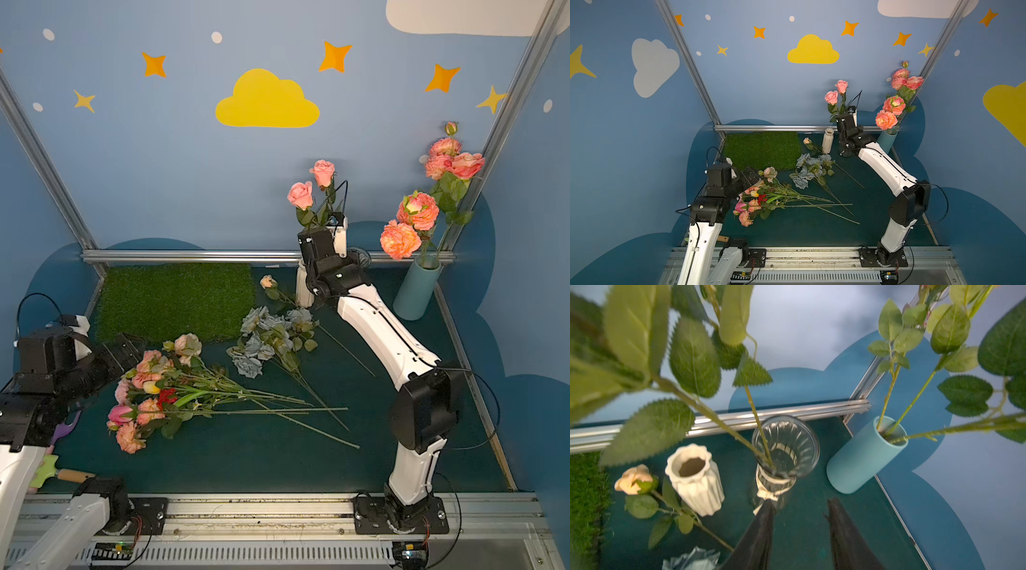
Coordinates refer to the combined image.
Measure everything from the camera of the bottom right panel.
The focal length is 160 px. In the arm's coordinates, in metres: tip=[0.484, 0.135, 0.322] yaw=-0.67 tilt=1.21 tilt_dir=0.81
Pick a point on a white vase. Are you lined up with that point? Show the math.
White vase: at (698, 485)
Going straight down, the gripper lands at: (762, 556)
Offset right in the image ~ -0.108 m
Offset up in the image ~ 0.060 m
Image right, in the arm's axes = (cos(yaw), sin(yaw)) = (cos(-0.67), sin(-0.67)) = (0.784, -0.621)
Image up, in the arm's axes = (-sin(yaw), cos(yaw)) = (0.621, 0.784)
Move = offset right * image right + offset up * image up = -0.108 * (0.784, -0.621) + 0.060 * (0.621, 0.784) = (-0.047, 0.114) m
New position = tip + move = (0.484, 0.135) + (-0.047, 0.114) = (0.437, 0.249) m
Distance to move = sqrt((-0.047)**2 + 0.114**2) = 0.123 m
Lined up (within 0.02 m)? 0.123 >= 0.02, so no
